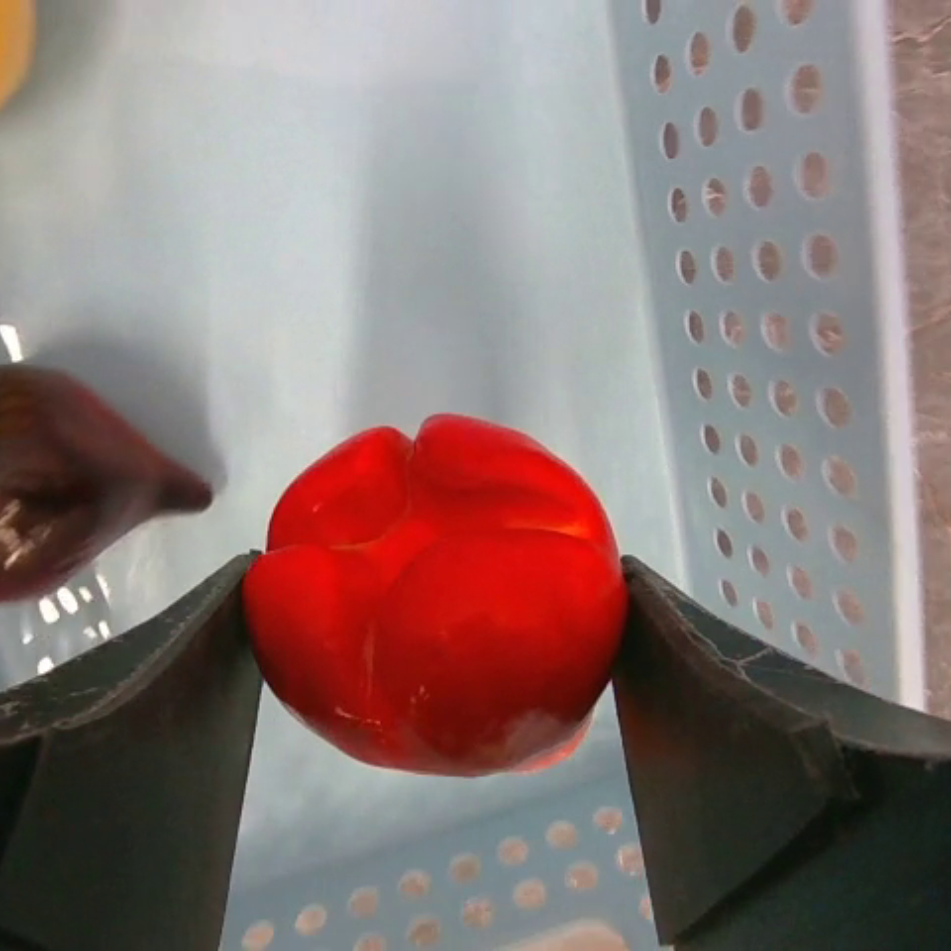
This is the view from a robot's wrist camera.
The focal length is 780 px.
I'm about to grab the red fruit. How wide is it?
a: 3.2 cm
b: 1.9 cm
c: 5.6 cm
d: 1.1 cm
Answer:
c
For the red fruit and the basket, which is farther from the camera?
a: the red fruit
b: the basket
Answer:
b
